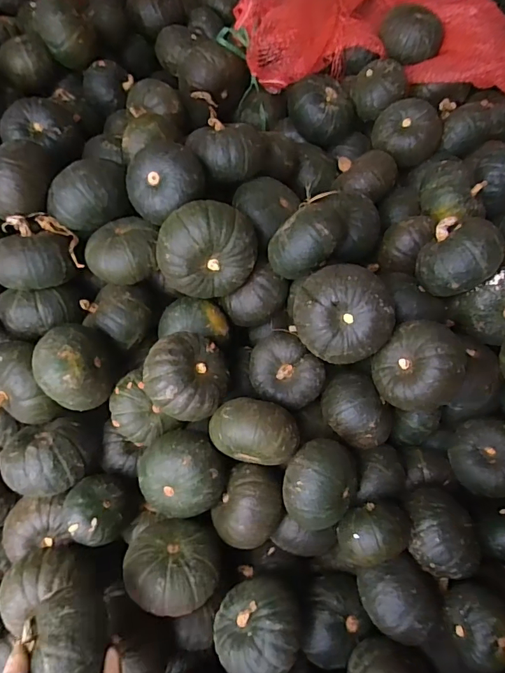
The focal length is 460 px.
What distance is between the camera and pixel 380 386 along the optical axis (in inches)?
22.62

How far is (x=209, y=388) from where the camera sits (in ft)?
1.768

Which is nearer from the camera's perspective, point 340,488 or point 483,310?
point 340,488

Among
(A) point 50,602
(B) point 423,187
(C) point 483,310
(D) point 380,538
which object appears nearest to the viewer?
(A) point 50,602

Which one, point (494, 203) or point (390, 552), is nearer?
point (390, 552)

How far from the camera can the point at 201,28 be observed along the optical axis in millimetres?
972

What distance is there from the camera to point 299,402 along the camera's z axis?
576mm

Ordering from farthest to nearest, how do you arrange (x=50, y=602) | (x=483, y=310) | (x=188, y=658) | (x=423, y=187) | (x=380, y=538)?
(x=423, y=187), (x=483, y=310), (x=188, y=658), (x=380, y=538), (x=50, y=602)

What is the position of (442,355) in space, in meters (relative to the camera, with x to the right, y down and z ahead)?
(0.222, 0.023, 0.522)

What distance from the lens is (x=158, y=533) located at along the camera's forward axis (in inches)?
20.81

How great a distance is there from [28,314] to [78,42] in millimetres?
469

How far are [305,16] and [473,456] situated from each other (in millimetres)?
753

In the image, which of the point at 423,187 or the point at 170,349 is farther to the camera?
the point at 423,187

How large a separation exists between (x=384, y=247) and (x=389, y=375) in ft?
0.742

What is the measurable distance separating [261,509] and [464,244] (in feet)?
1.348

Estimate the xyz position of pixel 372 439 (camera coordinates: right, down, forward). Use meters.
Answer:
(0.154, 0.132, 0.573)

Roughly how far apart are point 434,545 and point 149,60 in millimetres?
993

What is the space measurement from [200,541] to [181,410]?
15.5 cm

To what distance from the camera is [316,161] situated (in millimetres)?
786

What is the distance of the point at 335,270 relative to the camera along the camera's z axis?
54.7cm

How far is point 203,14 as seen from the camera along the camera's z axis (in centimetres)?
96.6

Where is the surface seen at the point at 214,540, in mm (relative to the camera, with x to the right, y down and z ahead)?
(-45, 245, 537)

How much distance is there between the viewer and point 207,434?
55.2 centimetres
